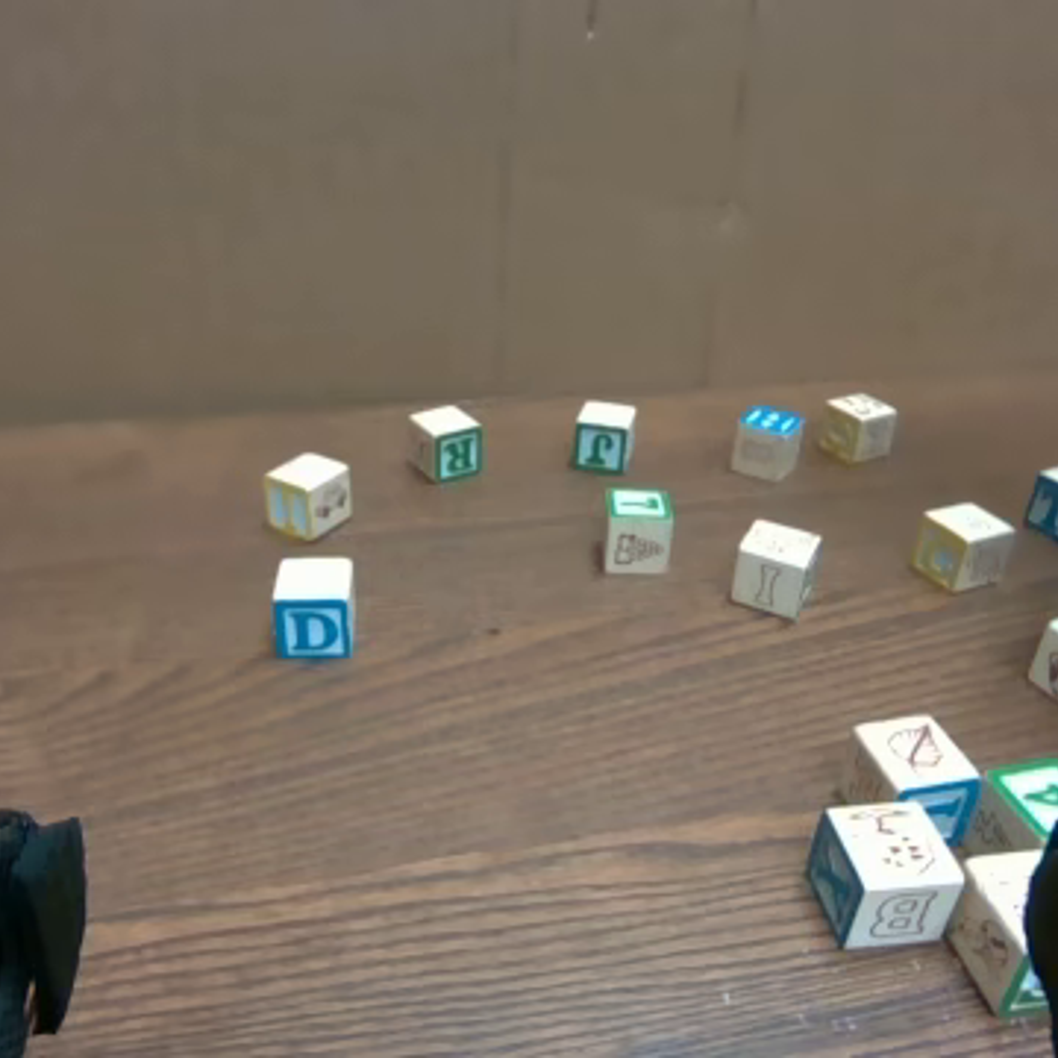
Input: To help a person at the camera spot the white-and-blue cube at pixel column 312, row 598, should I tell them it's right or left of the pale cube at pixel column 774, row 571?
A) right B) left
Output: B
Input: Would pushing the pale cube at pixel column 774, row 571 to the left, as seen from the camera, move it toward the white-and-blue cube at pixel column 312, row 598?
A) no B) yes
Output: B
